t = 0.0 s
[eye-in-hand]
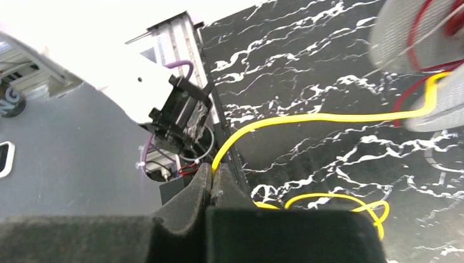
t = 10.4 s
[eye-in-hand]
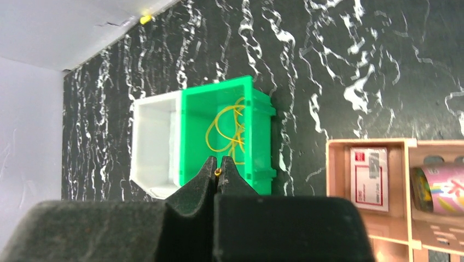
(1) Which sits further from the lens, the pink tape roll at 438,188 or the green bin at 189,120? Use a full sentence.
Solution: Of the green bin at 189,120 and the pink tape roll at 438,188, the more distant from the viewpoint is the green bin.
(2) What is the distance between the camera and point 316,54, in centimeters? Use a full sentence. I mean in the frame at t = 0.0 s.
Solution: Looking through the camera, point 316,54 is about 47.9 centimetres away.
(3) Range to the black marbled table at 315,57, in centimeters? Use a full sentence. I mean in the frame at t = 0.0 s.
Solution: The z-distance from the camera to the black marbled table at 315,57 is 47.7 centimetres.
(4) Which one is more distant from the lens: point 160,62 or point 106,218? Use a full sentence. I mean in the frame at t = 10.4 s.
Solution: In terms of distance to the camera, between point 160,62 and point 106,218 the larger belongs to point 160,62.
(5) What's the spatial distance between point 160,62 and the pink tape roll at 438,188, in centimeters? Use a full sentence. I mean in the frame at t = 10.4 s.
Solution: As the crow flies, point 160,62 to the pink tape roll at 438,188 is 50.2 centimetres.
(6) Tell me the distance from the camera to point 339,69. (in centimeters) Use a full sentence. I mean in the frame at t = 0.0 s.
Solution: Point 339,69 sits 45.4 centimetres from the camera.
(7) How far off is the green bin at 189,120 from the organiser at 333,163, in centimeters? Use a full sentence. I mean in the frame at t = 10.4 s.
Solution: The vector from the organiser at 333,163 to the green bin at 189,120 has a length of 21.0 centimetres.
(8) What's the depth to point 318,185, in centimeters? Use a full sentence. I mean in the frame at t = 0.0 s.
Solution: The depth at point 318,185 is 38.2 centimetres.
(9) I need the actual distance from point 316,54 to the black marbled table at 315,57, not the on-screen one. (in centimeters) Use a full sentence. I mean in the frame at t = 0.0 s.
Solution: The distance of point 316,54 from the black marbled table at 315,57 is about 0.5 centimetres.
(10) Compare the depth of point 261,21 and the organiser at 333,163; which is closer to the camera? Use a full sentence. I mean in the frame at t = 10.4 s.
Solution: Looking at point 261,21 and the organiser at 333,163, what sits nearer the lens is the organiser at 333,163.
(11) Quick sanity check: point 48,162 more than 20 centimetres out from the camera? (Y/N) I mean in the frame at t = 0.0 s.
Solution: Y
